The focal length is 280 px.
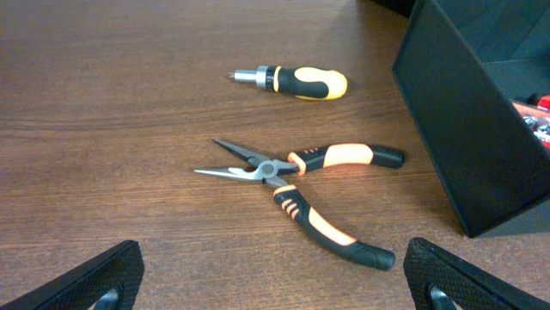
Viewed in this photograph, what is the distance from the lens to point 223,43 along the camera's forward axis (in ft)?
1.08

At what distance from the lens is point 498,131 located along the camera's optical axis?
0.17 m

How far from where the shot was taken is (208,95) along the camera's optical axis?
0.930 feet

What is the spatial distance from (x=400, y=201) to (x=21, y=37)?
477 millimetres

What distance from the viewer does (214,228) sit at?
8.15 inches

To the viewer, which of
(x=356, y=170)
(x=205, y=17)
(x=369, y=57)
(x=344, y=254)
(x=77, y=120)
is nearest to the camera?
(x=344, y=254)

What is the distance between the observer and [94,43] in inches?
13.34

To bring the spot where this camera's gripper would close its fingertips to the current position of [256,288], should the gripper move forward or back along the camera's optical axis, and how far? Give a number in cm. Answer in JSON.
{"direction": "forward", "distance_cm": 8.9}

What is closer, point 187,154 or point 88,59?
point 187,154

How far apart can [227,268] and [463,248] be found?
6.51 inches

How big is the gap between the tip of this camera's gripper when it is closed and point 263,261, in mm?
106

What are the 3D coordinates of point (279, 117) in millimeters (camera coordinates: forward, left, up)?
(264, -3, 36)

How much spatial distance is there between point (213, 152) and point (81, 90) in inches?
6.81

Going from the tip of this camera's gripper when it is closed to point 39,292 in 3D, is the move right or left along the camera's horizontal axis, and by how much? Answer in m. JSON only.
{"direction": "left", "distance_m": 0.051}

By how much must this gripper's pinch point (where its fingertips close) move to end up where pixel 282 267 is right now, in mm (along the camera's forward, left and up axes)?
(95, -5, -43)

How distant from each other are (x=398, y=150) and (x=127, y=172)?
23.2 centimetres

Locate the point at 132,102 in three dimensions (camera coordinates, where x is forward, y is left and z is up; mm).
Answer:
(282, 146, 55)

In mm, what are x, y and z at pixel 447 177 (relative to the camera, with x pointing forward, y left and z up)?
(214, -132, -17)

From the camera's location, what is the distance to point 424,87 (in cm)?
23.9

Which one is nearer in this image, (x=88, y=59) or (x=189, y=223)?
(x=189, y=223)

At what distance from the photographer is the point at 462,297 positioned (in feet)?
0.22

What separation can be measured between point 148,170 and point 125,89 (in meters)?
0.11

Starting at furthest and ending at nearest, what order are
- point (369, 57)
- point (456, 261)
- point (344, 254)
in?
point (369, 57) > point (344, 254) > point (456, 261)

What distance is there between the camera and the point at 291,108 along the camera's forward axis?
27.0 centimetres

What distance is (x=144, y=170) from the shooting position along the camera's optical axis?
23.7cm

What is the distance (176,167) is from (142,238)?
0.06 meters

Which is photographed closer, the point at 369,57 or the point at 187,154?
the point at 187,154
